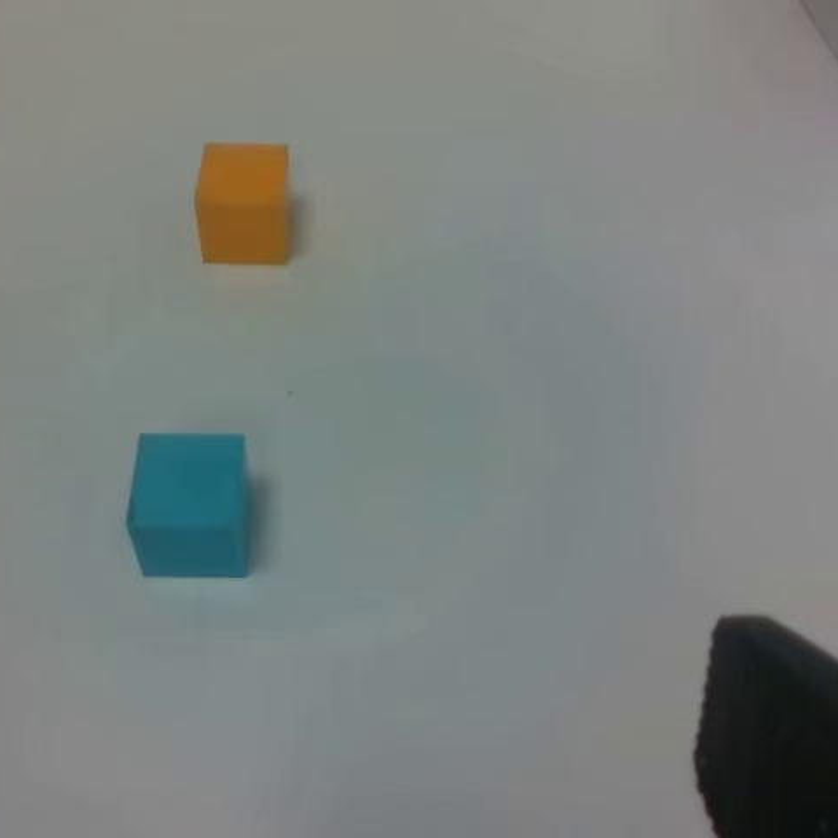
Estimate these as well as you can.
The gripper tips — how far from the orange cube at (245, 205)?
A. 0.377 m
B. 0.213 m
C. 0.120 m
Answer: A
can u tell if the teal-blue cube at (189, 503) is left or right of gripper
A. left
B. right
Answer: A
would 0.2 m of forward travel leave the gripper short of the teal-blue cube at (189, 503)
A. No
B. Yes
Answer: B
